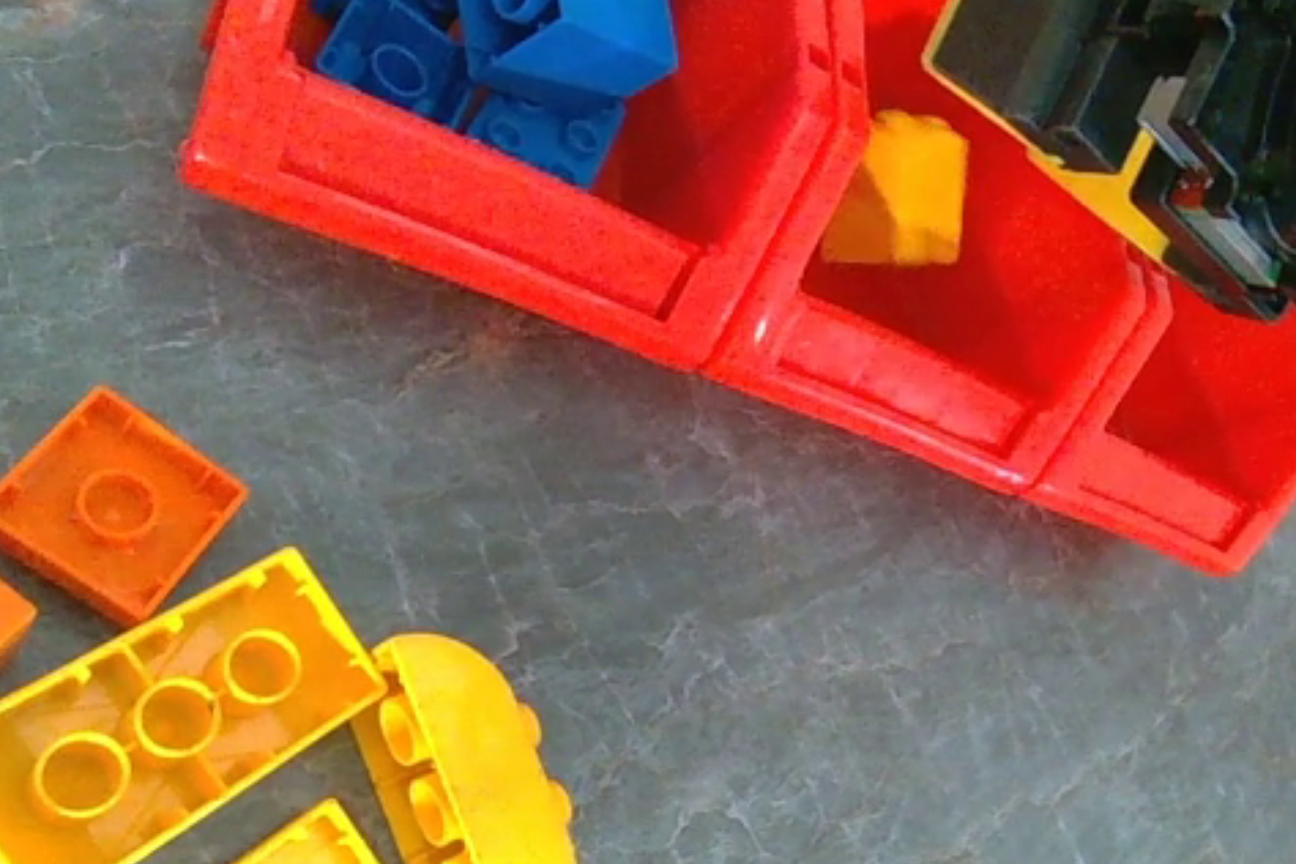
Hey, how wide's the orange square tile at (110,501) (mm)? Approximately 32 millimeters.
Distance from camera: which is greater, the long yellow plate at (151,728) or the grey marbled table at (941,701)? The grey marbled table.
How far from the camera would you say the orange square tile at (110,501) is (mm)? Approximately 191 millimeters.
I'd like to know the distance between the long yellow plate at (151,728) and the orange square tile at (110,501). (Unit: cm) Approximately 4.4 centimeters.
